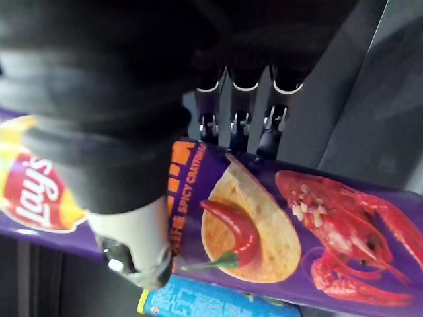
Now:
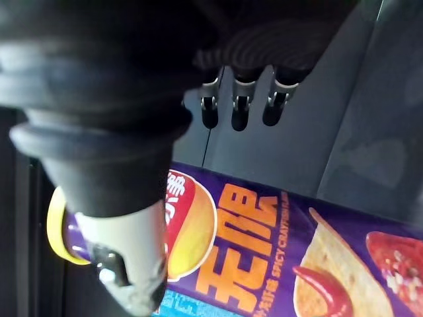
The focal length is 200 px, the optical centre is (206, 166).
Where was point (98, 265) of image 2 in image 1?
on the gripper
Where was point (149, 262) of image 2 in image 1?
on the gripper
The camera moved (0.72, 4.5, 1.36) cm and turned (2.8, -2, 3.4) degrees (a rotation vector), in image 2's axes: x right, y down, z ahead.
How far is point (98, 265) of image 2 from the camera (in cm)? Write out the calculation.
Same point in image 1: it moves with the camera, so can't triangulate
Estimated depth ≈ 6.8 cm
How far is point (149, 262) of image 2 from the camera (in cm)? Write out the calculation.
Same point in image 1: it moves with the camera, so can't triangulate
Estimated depth ≈ 7.2 cm
